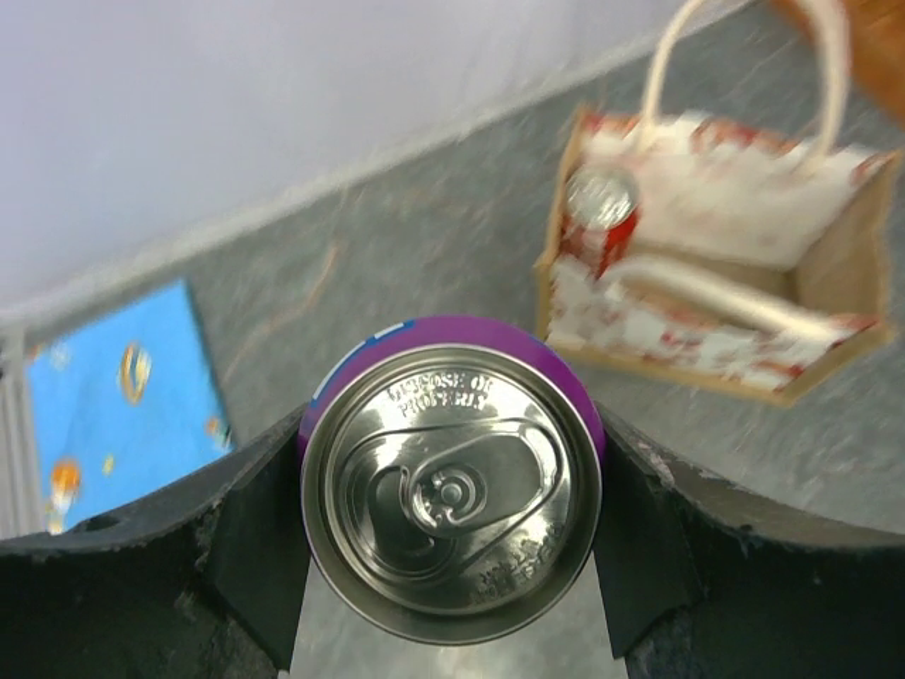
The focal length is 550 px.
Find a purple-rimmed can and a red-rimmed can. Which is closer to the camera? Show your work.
Purple-rimmed can: at (450, 439), depth: about 9.6 cm
Red-rimmed can: at (601, 191), depth: about 41.4 cm
Depths: 9.6 < 41.4
Closer: purple-rimmed can
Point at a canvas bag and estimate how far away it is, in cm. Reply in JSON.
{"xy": [752, 272], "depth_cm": 49.0}
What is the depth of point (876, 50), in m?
0.51
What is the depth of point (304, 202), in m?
0.58
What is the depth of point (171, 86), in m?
0.43
